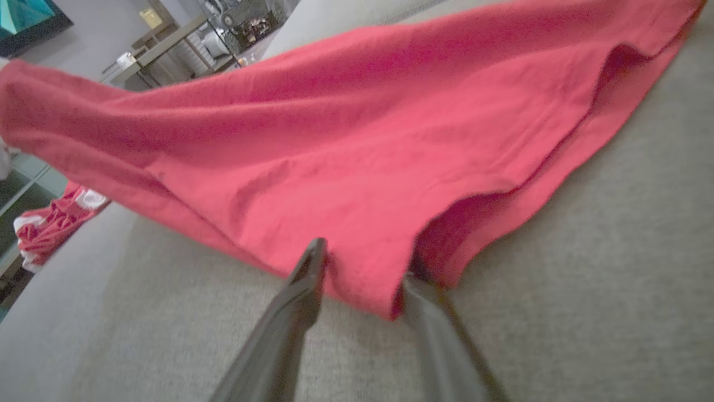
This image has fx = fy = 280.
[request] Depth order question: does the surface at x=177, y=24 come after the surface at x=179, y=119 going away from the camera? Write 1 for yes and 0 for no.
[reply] 1
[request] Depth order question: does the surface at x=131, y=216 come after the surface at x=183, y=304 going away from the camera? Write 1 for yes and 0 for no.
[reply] 1
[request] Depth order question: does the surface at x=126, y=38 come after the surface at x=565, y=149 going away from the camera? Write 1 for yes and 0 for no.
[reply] 1
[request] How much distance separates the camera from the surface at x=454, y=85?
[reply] about 18.1 cm
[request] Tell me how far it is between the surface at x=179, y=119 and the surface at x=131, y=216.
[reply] about 14.9 cm
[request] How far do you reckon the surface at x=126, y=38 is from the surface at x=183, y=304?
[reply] about 351.9 cm
